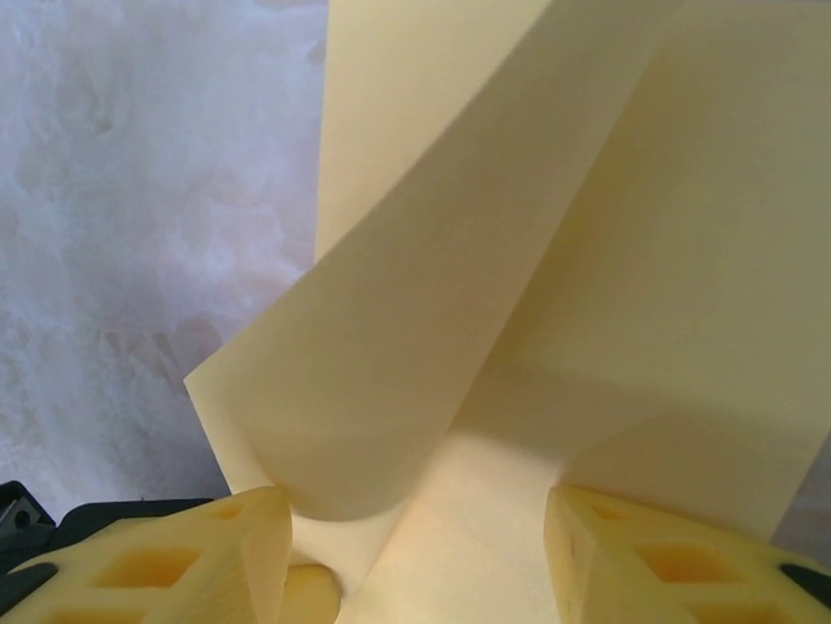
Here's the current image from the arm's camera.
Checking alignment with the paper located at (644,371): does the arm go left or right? Measured against the claw, the paper located at (644,371) lies right.
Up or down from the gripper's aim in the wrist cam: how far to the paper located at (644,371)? On the wrist cam picture, the paper located at (644,371) is away from where the fingers aim, vertically, by 0.030 meters up.
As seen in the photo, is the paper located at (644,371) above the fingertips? Yes.
